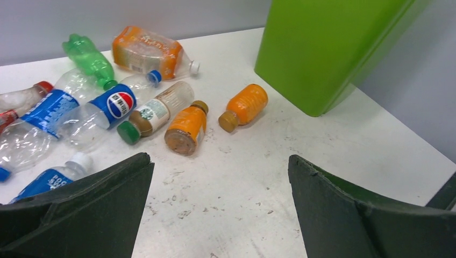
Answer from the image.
Q: The Pocari Sweat bottle at pixel x=29, y=136 is the target. Which way does the orange bottle at pixel x=246, y=105 have to move in the image to reach it, right or left? Format: JSON
A: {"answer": "left"}
Q: After a forward step of 0.3 metres, would the gripper's fingertips sit beyond the Pocari Sweat bottle at pixel x=29, y=136? Format: JSON
A: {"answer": true}
